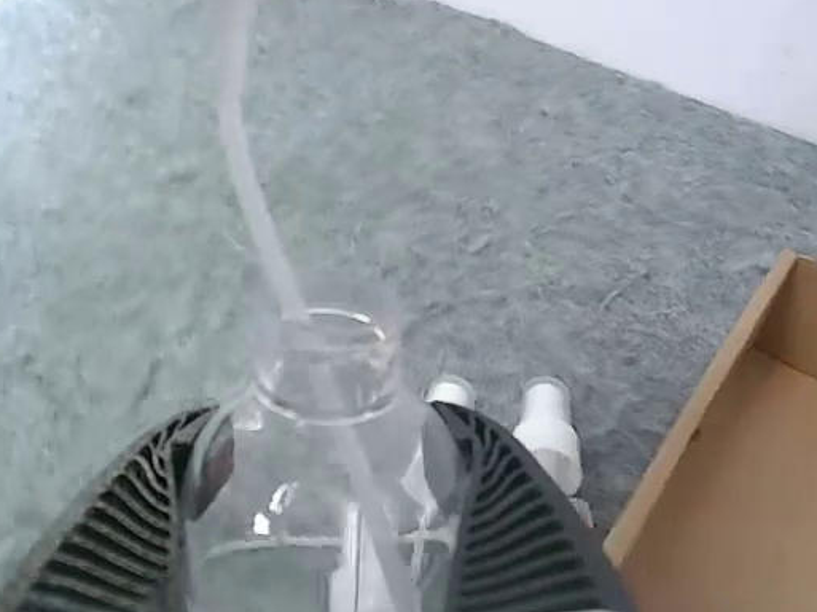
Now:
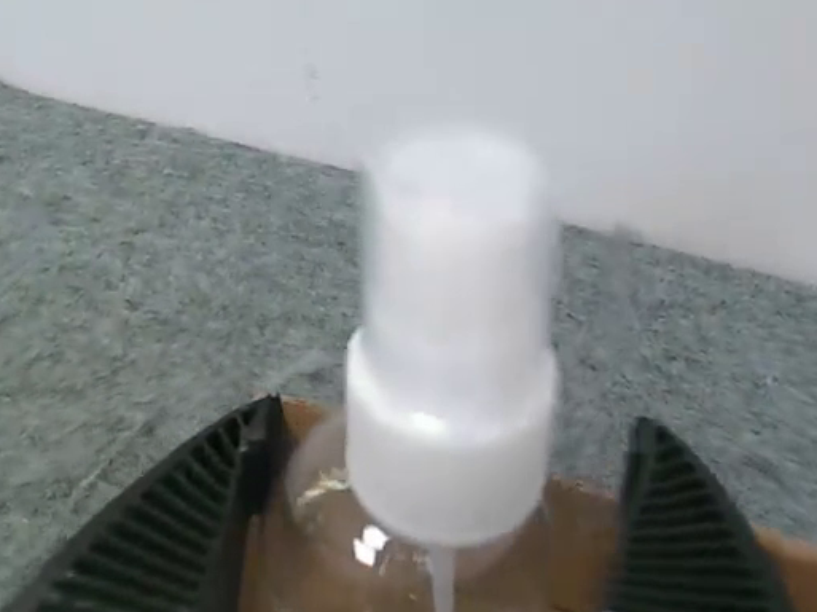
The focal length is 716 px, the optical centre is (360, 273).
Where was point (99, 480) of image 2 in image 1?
[618, 296]
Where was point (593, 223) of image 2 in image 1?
out of view
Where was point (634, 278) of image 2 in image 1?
out of view
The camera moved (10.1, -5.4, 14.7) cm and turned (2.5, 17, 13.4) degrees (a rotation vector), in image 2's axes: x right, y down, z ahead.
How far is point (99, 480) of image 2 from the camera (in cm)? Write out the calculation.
In image 1: (618, 296)
Lens distortion: small
With the camera's turn undone = (618, 296) rotated by (-2.5, -17, -13.4) degrees = (399, 292)
Shift in x = 399 − 99 = 300 px
Pixels from centre = 399 − 360 = 39 px
Depth = (focal length × move right − pixels from centre × move ahead) / shift = (716 × 10.1 − 39 × 14.7) / 300 = (7231.6 − 573.3) / 300 = 6658.3 / 300 = 22.2 cm
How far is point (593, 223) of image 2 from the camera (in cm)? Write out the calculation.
In image 1: out of view, so can't triangulate
Estimated depth ≈ 32.0 cm
